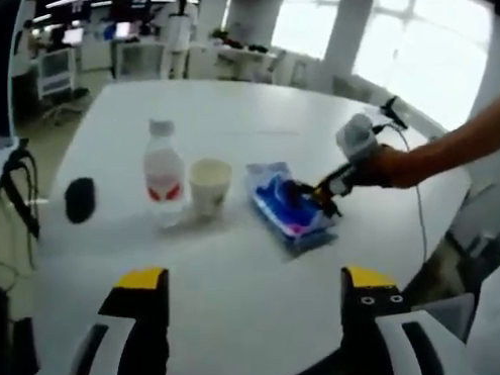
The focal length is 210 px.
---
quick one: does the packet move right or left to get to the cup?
left
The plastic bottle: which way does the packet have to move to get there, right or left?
left
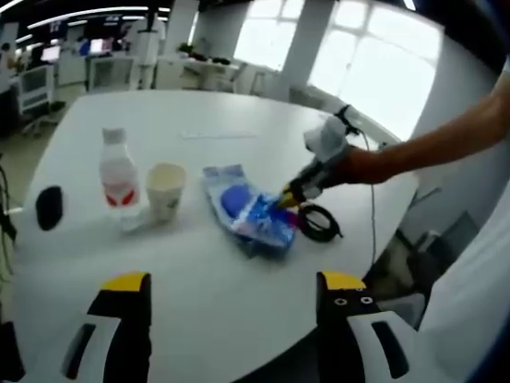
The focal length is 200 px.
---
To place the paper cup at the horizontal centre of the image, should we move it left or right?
right
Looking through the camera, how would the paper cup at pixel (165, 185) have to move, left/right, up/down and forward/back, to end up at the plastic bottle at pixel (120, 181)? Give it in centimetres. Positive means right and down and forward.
(-3.7, -0.3, -7.7)
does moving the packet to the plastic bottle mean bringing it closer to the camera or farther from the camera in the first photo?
closer
